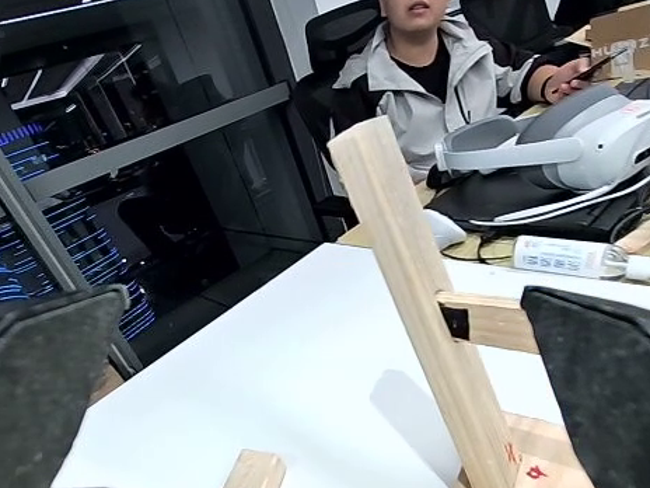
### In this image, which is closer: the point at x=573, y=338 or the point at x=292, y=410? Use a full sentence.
Between the point at x=573, y=338 and the point at x=292, y=410, the lens is nearest to the point at x=573, y=338.

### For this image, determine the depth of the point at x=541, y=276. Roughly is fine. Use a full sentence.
The camera is separated from the point at x=541, y=276 by 18 inches.

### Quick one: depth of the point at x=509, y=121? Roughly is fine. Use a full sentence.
By my estimate, the point at x=509, y=121 is 29 inches from the camera.

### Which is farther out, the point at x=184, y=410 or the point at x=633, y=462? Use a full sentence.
From the camera's viewpoint, the farther of the point at x=184, y=410 and the point at x=633, y=462 is the point at x=184, y=410.

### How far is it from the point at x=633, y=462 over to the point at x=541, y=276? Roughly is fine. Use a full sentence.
Measured in 3D, the distance from the point at x=633, y=462 to the point at x=541, y=276 is 17 inches.

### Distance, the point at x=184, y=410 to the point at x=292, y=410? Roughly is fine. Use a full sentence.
The point at x=184, y=410 and the point at x=292, y=410 sit about 5 inches from each other.

